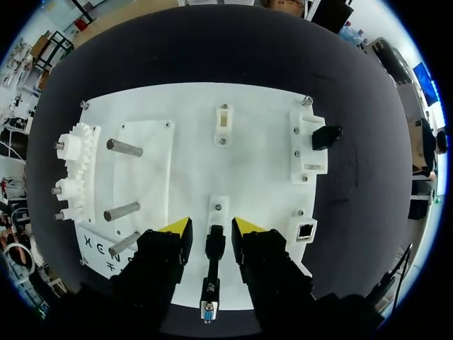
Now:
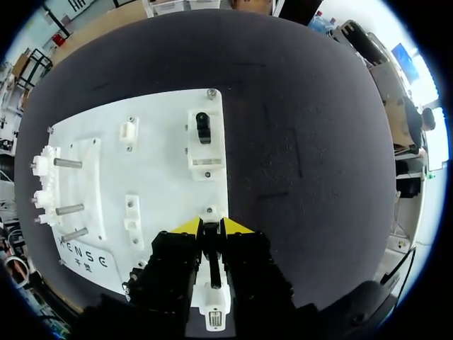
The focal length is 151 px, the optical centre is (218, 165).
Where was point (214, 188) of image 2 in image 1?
[307, 192]
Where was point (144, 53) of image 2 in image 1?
[220, 39]
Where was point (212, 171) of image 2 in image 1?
[307, 176]
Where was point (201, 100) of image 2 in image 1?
[296, 104]
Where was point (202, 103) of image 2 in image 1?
[297, 107]
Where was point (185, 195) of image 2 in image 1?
[281, 197]
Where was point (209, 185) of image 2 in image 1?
[303, 189]
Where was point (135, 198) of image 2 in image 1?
[225, 200]
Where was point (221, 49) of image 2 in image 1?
[299, 57]
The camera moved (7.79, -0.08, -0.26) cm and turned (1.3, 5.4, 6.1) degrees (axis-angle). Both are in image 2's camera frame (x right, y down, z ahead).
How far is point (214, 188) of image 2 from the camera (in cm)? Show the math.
Same point in image 1: (307, 192)
Lens distortion: too large to triangulate
Depth by eye ≈ 13.4 cm
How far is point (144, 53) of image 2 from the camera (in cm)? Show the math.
Same point in image 1: (220, 39)
Lens distortion: too large to triangulate
Depth by eye ≈ 15.2 cm
